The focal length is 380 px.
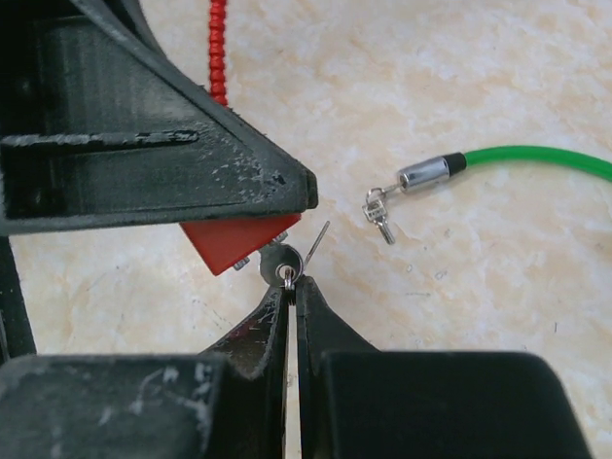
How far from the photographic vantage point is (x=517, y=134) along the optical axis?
357 millimetres

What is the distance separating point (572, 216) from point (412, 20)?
0.27 meters

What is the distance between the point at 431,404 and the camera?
32 mm

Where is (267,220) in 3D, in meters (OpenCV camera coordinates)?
(-0.012, -0.003, 0.117)

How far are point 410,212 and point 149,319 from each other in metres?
0.23

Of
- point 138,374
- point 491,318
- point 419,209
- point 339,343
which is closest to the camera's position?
point 138,374

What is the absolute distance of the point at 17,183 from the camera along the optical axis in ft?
0.32

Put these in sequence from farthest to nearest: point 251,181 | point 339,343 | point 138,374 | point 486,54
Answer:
point 486,54
point 251,181
point 339,343
point 138,374

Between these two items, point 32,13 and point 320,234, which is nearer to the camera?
point 32,13

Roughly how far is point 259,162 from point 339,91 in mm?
312

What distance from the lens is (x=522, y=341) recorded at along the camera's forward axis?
28.2 centimetres

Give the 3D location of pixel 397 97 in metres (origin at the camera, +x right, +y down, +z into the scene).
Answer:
(0.092, -0.132, 0.382)

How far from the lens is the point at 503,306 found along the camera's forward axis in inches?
11.52

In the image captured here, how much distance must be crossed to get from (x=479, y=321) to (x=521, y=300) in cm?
3.8

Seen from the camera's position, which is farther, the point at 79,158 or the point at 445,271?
the point at 445,271

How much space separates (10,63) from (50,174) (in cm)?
2.9

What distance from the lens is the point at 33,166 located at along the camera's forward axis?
0.336 ft

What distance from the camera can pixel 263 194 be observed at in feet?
0.35

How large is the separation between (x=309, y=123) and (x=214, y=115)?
0.921ft

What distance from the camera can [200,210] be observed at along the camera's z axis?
10.6cm

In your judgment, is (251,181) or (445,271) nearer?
(251,181)

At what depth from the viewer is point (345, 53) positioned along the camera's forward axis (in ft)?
1.34

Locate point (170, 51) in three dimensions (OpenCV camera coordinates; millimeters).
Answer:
(-152, -201, 427)
